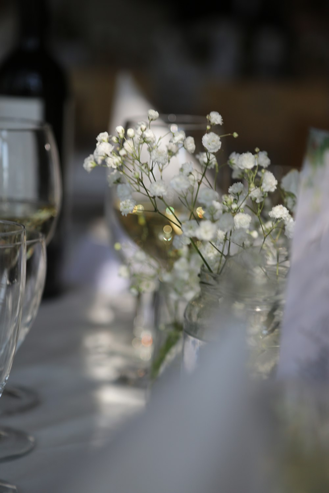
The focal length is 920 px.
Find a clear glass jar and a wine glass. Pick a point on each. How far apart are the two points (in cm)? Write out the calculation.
Clear glass jar: at (240, 307), depth: about 53.5 cm
Wine glass: at (151, 222), depth: about 76.0 cm
Gap across the image: about 7.8 cm
Depth gap = 76.0 - 53.5 = 22.5 cm
Straight-line distance = sqrt(gap across the image^2 + depth gap^2) = sqrt(7.8^2 + 22.5^2) = 23.8 cm
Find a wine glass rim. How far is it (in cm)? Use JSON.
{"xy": [172, 120], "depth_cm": 80.1}
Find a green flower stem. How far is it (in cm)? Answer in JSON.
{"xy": [200, 255], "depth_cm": 55.3}
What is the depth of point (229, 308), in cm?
53.3
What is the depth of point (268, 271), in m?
0.547
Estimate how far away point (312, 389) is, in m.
0.457
